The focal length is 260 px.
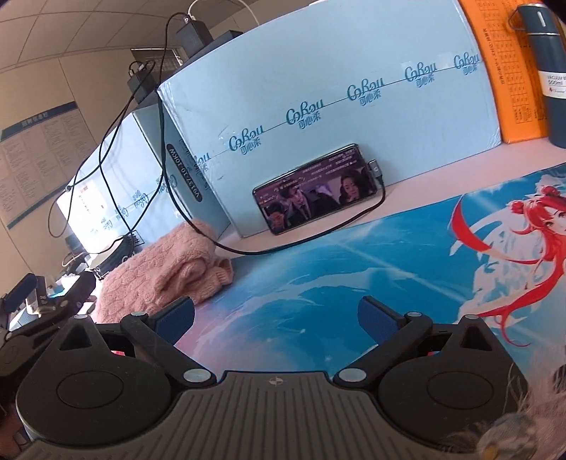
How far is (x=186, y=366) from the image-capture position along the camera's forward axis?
6.1 cm

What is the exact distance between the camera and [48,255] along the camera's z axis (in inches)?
56.79

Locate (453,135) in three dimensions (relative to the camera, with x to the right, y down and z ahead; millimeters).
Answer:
(260, -145, 297)

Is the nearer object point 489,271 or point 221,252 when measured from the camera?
point 489,271

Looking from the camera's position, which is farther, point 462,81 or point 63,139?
point 63,139

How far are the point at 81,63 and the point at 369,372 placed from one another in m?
3.283

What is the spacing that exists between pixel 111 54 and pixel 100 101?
31.78 inches

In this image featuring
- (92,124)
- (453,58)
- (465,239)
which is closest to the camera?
(465,239)

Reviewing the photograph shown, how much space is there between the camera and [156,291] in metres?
0.281

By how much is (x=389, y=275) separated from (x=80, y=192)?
0.651m

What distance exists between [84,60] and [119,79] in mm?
544

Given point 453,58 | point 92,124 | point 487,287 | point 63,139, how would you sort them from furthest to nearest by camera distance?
point 92,124 > point 63,139 > point 453,58 > point 487,287

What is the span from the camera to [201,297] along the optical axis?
312 millimetres

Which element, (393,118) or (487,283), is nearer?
(487,283)

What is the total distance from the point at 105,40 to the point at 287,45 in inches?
124.60

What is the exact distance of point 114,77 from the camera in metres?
2.203

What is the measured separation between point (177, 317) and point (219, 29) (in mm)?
4486

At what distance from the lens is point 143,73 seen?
409 mm

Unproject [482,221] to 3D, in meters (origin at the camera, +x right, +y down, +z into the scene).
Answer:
(0.203, -0.014, 0.198)

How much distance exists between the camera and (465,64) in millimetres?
239

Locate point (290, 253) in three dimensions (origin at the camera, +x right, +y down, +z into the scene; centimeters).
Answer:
(2.0, 2.2, 32.1)

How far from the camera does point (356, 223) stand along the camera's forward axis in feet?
1.026

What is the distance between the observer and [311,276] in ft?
0.863
